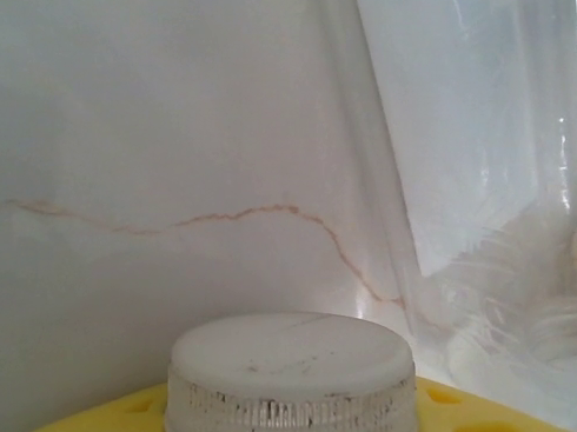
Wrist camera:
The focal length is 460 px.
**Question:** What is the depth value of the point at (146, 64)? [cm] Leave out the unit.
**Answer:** 8.1

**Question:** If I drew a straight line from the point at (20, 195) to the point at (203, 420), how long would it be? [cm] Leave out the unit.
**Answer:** 4.5

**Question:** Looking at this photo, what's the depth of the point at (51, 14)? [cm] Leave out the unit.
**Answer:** 7.2

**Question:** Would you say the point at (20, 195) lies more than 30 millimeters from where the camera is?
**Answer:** Yep

